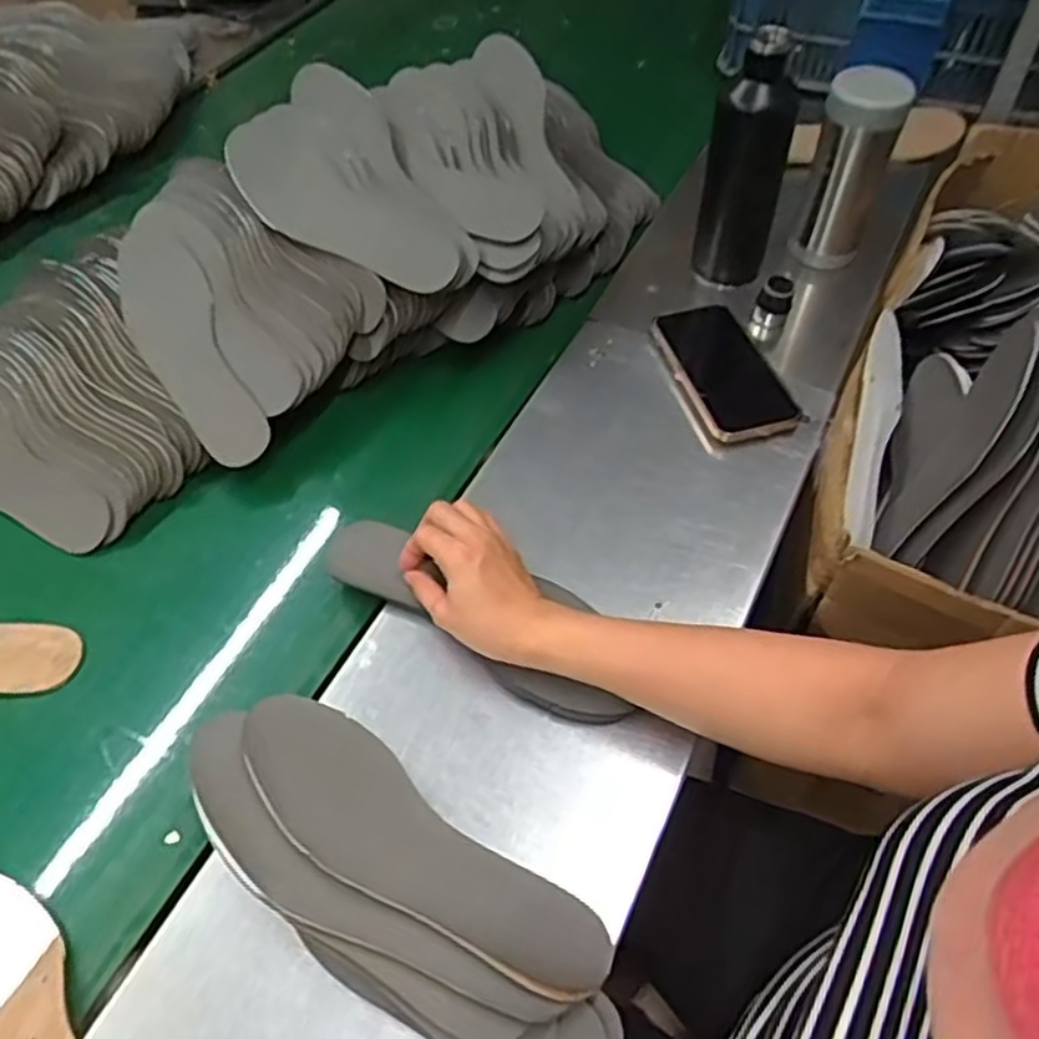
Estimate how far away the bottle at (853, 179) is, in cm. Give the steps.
Edges: (883, 67), (805, 266)
Actual span ≈ 20.0 cm
Span in the image = √((883 - 805)² + (266 - 67)²) = 214 px
Focal length ≈ 830 px
Depth = focal length × actual span / span in the image = 830 × 20.0 / 214 = 77.6 cm
